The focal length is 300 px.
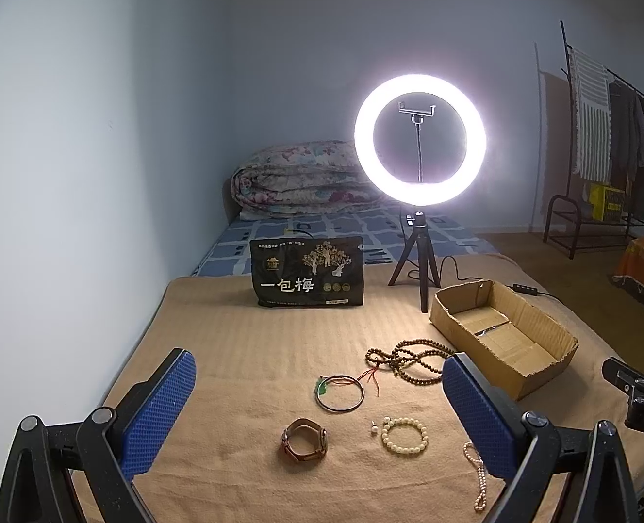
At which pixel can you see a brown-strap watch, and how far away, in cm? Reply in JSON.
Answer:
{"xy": [305, 443], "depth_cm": 33.0}

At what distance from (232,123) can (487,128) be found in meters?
1.635

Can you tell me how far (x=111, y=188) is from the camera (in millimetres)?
465

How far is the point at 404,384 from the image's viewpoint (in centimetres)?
41.1

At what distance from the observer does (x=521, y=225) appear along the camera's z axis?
198.0cm

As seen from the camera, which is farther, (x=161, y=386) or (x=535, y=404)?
(x=535, y=404)

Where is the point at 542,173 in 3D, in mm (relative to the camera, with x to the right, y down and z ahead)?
(1734, -700, 1802)

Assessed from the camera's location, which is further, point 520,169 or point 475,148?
point 520,169

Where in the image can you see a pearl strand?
(482, 476)

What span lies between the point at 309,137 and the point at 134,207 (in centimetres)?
127.9

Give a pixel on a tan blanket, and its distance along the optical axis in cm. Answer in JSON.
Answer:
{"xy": [242, 341], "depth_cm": 52.9}

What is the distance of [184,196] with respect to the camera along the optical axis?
0.837 meters

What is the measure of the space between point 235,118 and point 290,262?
4.212ft

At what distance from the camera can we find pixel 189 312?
2.021 feet

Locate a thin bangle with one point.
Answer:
[340, 393]

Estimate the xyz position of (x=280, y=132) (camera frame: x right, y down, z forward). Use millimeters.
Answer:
(-239, -751, 1611)

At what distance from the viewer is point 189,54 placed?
0.782 metres

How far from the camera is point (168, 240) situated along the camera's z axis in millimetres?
722

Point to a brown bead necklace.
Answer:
(407, 358)

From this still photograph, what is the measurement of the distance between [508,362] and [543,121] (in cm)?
222.7

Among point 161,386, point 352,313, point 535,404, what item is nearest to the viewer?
point 161,386

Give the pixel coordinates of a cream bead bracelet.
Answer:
[405,435]

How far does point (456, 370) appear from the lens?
0.096 meters
